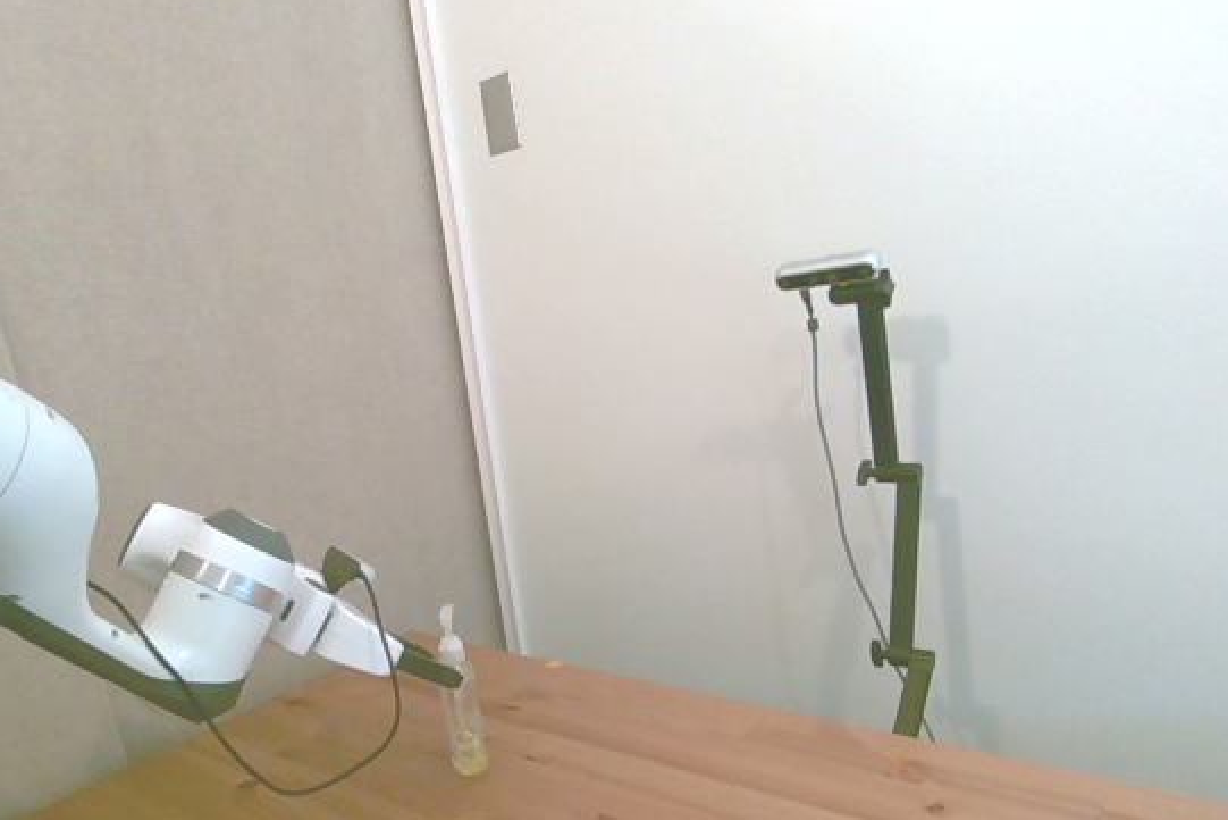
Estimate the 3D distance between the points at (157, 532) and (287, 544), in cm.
11.5
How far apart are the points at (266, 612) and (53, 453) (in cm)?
24.6
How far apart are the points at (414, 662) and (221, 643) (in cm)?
22.5
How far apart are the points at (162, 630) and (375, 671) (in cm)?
19.8
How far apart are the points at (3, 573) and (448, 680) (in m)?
0.465
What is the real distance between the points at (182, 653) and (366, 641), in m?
0.171
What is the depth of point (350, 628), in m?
0.836
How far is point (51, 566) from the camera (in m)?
0.588
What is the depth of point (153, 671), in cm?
70.2
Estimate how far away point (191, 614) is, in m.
0.732
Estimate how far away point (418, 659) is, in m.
0.919
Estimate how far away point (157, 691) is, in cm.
70.9
